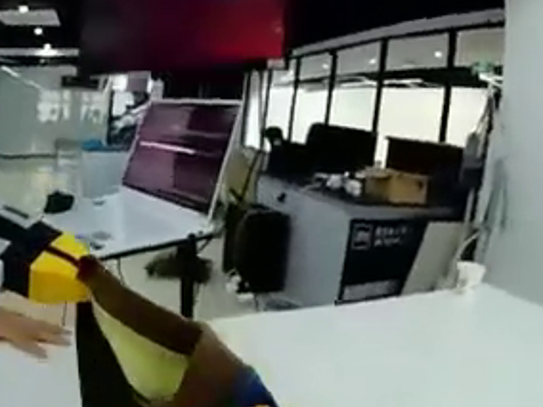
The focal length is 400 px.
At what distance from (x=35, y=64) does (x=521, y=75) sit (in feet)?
19.709

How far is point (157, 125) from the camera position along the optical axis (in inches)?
36.05

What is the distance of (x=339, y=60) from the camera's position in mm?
5132

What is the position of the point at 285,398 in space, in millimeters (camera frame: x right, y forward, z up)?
(19, 473, -247)

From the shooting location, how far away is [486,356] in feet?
2.011

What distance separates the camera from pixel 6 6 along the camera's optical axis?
3.995 m

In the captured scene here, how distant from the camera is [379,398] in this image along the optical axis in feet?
1.598

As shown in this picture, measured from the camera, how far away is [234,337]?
620 mm

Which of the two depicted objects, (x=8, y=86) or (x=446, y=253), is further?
(x=8, y=86)

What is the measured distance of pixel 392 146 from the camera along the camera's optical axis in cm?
403.6

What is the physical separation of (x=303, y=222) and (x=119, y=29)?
1948 mm

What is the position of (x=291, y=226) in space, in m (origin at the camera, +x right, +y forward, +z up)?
(0.135, 2.710, -0.154)

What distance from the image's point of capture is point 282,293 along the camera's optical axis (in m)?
2.789

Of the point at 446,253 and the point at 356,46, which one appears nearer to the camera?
the point at 446,253

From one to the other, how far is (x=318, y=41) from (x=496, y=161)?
378.6 cm

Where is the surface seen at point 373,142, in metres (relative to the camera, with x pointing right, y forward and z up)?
(0.811, 3.132, 0.491)

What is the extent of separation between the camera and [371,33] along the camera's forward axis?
4546 mm

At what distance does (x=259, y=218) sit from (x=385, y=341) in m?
2.060

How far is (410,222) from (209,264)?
161.1cm

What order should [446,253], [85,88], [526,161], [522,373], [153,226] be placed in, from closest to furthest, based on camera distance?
[522,373] → [153,226] → [526,161] → [446,253] → [85,88]

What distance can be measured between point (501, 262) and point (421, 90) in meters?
2.205

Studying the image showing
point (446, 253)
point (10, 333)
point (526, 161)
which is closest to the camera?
point (10, 333)
